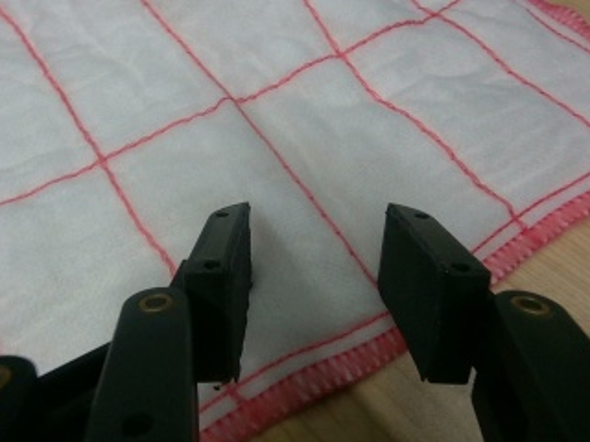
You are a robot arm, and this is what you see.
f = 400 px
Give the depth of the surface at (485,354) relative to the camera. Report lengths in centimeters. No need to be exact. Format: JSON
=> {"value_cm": 7}
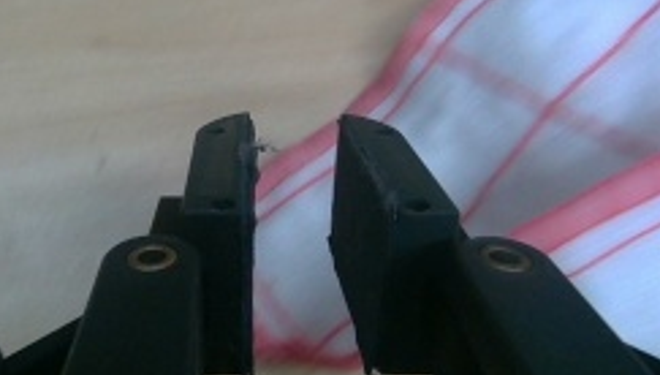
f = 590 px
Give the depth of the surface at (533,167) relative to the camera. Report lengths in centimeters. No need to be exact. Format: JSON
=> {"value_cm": 18}
